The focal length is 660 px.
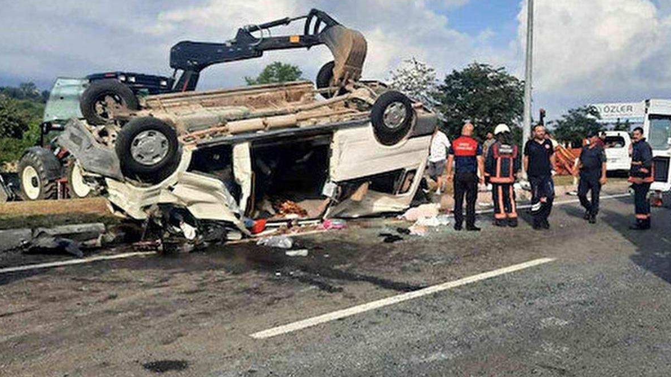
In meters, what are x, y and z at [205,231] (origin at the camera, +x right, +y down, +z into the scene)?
(-1.55, 0.52, 7.87)

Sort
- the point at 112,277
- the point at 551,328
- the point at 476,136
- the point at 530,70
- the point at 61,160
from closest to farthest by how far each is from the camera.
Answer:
the point at 551,328 < the point at 112,277 < the point at 61,160 < the point at 530,70 < the point at 476,136

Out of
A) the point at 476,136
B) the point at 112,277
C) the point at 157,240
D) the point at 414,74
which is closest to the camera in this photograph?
the point at 112,277

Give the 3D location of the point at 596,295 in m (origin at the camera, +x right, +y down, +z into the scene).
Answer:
(2.16, 0.88, 5.44)

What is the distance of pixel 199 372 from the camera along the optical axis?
12.1 ft

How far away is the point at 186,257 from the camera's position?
7.08 meters

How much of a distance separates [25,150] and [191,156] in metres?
6.51

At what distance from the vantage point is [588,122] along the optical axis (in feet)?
92.1

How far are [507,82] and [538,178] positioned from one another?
16.9 metres

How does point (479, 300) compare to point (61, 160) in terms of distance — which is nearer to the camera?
point (479, 300)

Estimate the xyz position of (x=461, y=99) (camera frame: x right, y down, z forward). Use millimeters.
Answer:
(4931, -3478, 25724)

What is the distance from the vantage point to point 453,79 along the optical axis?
26.8 m

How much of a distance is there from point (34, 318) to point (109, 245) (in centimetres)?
308

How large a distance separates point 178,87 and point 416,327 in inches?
333

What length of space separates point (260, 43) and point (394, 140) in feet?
10.8

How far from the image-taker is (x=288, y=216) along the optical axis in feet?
30.0

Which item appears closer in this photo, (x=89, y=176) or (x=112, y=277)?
(x=112, y=277)

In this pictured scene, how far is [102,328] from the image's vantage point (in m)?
4.47

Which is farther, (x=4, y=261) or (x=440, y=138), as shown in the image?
(x=440, y=138)

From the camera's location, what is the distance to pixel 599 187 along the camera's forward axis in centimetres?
1018

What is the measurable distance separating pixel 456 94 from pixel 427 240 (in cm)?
1889

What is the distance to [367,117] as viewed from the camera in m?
8.97

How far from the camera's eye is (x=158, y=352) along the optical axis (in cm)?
401
